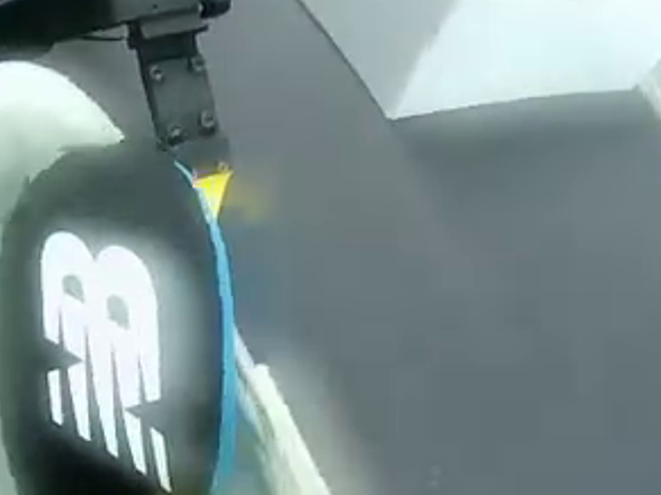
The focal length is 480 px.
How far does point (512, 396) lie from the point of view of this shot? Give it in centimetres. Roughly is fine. 22 cm
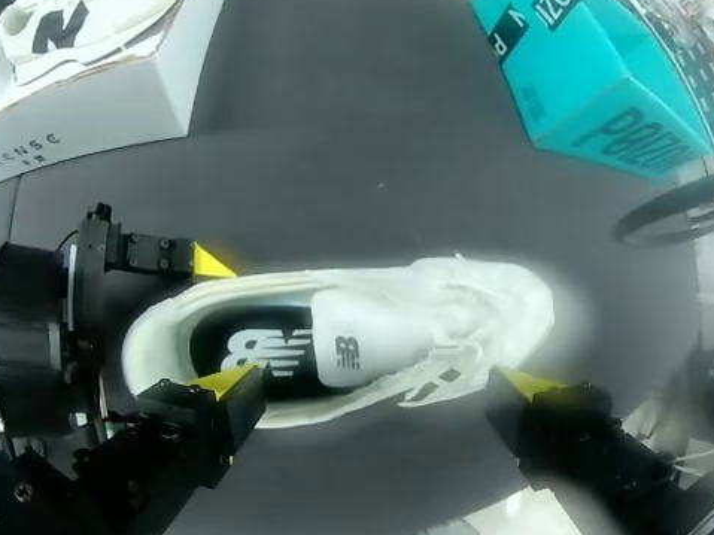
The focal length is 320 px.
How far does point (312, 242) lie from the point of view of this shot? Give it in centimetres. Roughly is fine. 24 cm
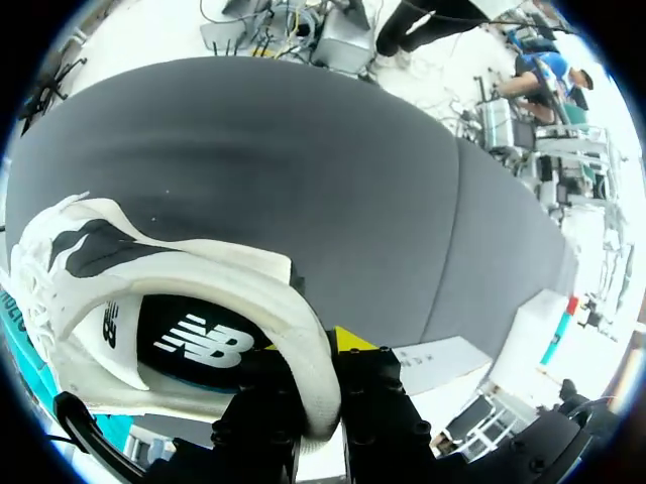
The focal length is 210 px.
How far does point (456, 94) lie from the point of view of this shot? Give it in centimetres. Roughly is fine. 107 cm
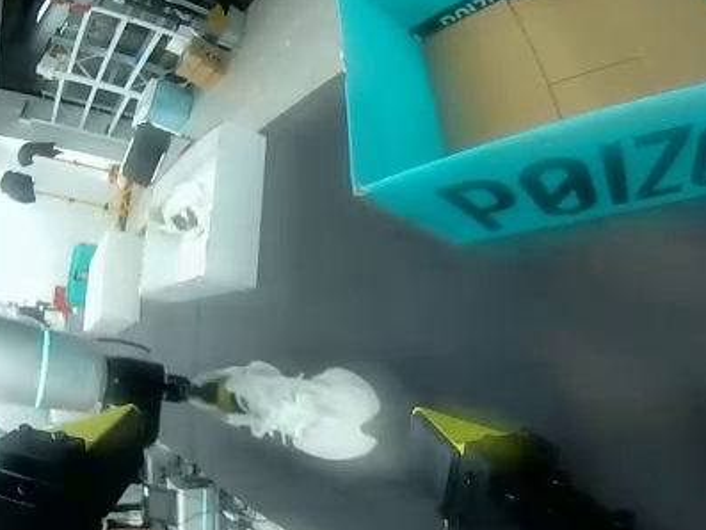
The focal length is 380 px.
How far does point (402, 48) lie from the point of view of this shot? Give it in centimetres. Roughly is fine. 38 cm
